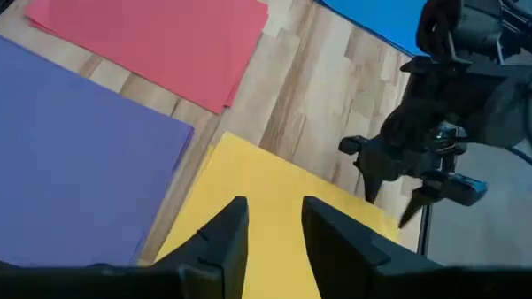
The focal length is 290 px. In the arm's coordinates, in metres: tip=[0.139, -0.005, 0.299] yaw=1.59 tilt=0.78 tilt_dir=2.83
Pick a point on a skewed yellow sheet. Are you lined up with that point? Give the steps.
Skewed yellow sheet: pixel (242, 172)
Going straight down, the gripper lands at: (191, 257)
Gap right in the image ≈ 0.066 m
Gap up in the image ≈ 0.124 m
Image right, in the arm's axes = (cos(yaw), sin(yaw)) = (cos(1.59), sin(1.59)) = (-0.019, 1.000)
Image up, in the arm's axes = (-sin(yaw), cos(yaw)) = (-1.000, -0.019)
Move = gap right * image right + gap up * image up = 0.066 * (-0.019, 1.000) + 0.124 * (-1.000, -0.019) = (-0.125, 0.064) m
Goal = tip + move = (0.139, -0.005) + (-0.125, 0.064) = (0.014, 0.059) m
Distance to move = sqrt((-0.125)^2 + 0.064^2) = 0.140 m
Lined up (within 0.02 m)? 0.140 >= 0.02, so no
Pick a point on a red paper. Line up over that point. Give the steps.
Red paper: pixel (181, 41)
Going straight down, the gripper lands at: (191, 257)
Gap right in the image ≈ -0.044 m
Gap up in the image ≈ 0.335 m
Image right, in the arm's axes = (cos(yaw), sin(yaw)) = (cos(1.59), sin(1.59)) = (-0.019, 1.000)
Image up, in the arm's axes = (-sin(yaw), cos(yaw)) = (-1.000, -0.019)
Move = gap right * image right + gap up * image up = -0.044 * (-0.019, 1.000) + 0.335 * (-1.000, -0.019) = (-0.334, -0.050) m
Goal = tip + move = (0.139, -0.005) + (-0.334, -0.050) = (-0.195, -0.055) m
Distance to move = sqrt((-0.334)^2 + (-0.050)^2) = 0.338 m
Lined up before moving (within 0.02 m)? 0.338 >= 0.02, so no
